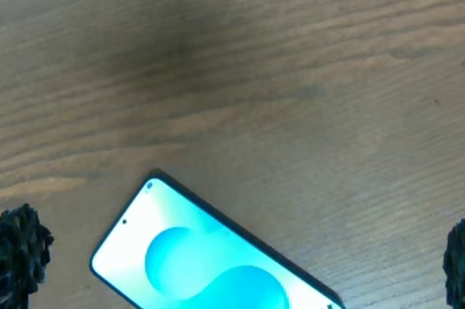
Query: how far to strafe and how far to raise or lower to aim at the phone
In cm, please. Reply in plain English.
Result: The end effector points straight at the phone after shifting 4.0 cm left and 14.8 cm down.
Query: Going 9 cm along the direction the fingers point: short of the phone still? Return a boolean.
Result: True
